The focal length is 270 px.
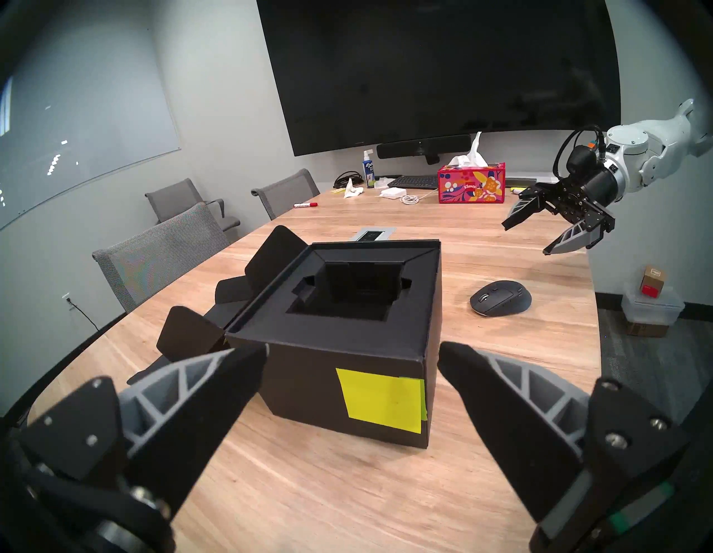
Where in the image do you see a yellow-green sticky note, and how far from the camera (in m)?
[383, 404], 0.249 m

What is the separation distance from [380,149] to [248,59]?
113.7 centimetres

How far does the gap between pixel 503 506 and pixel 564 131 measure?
139.9 cm

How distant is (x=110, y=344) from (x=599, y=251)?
1.967 m

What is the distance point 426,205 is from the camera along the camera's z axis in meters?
0.998

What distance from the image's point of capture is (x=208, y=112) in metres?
1.927

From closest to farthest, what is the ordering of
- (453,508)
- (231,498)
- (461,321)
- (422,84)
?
(453,508) < (231,498) < (461,321) < (422,84)

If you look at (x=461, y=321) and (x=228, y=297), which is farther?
(x=228, y=297)

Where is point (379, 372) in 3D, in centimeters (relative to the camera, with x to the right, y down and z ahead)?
(2.2, 8.4, 22.9)

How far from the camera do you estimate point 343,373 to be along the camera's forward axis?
0.246m

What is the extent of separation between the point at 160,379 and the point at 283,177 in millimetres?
2050

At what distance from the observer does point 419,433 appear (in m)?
0.251

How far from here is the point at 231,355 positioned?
9.0 centimetres

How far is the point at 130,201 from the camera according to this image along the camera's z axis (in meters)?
1.985

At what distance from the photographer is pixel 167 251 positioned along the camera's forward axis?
0.891m

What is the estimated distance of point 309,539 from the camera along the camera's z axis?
221mm

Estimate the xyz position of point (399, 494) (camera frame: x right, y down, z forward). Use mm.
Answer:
(46, 226, 249)

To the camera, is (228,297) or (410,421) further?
(228,297)
